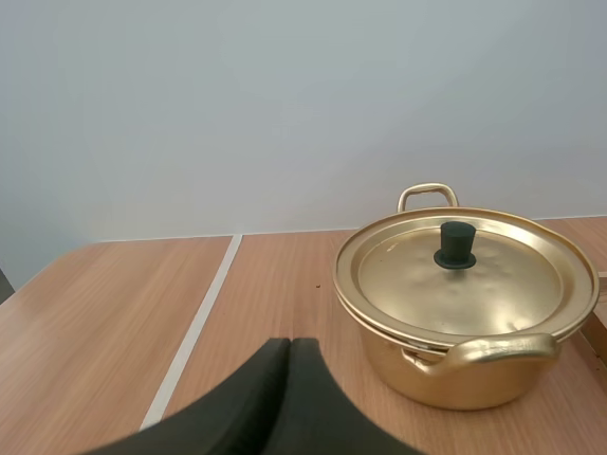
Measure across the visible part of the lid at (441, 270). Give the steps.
Real span ≈ 16.9 cm
Edge pixels: (355, 235), (578, 327)
Apparent span = sqrt((578 - 355)^2 + (327 - 235)^2) = 241 px
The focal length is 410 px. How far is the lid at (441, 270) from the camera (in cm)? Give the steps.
Depth = focal length * real span / apparent span = 410 * 16.9 / 241 = 28.8 cm
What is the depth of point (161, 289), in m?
0.416
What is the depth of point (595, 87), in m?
0.409
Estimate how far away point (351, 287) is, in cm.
26.9
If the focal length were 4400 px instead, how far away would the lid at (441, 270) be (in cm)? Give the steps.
Depth = focal length * real span / apparent span = 4400 * 16.9 / 241 = 308.5 cm
